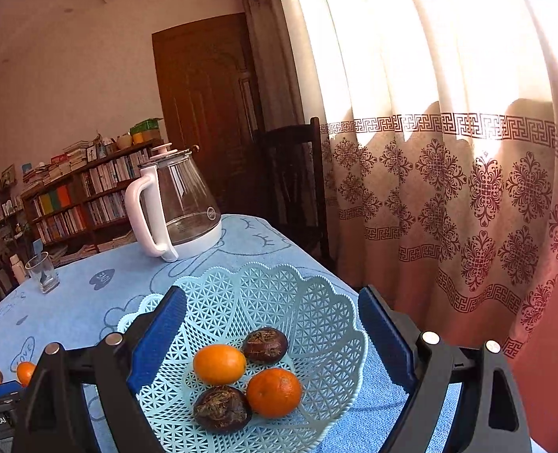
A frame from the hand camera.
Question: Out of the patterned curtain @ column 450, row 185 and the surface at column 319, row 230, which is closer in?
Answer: I'd say the patterned curtain @ column 450, row 185.

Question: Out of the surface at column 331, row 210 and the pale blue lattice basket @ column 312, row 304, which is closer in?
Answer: I'd say the pale blue lattice basket @ column 312, row 304.

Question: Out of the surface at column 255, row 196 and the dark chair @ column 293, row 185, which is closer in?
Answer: I'd say the dark chair @ column 293, row 185.

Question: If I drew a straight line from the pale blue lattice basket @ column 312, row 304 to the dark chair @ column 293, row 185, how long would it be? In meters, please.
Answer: It's about 1.088m.

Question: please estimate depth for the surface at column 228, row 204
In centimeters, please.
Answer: Approximately 204.6cm.

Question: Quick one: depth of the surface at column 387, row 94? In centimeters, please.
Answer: Somewhere near 64.5cm.

